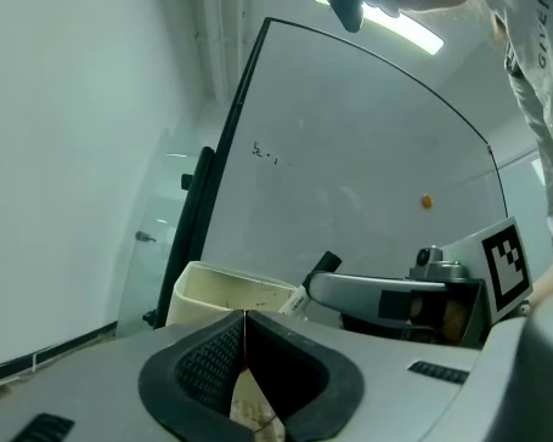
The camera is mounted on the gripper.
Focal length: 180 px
<question>checking depth order, point [114, 117] or point [153, 63] nearer the camera? Tell me briefly.</question>
<answer>The closer one is point [114, 117].</answer>
<question>In terms of depth, which comes first from the camera: point [250, 304] or point [391, 181]? Tell me briefly.</question>
<answer>Point [250, 304], by the look of it.</answer>
<question>Tell me how far it is between point [174, 143] and point [114, 117]. Tell me briefly.</question>
<answer>Roughly 1.019 metres.</answer>
<question>what is distance of point [72, 204] to the camera
Tell me briefly.</question>
<answer>0.770 metres, roughly.</answer>
<question>Judge whether point [174, 143] lies more than 0.97 metres away from the camera.</question>
<answer>Yes.</answer>
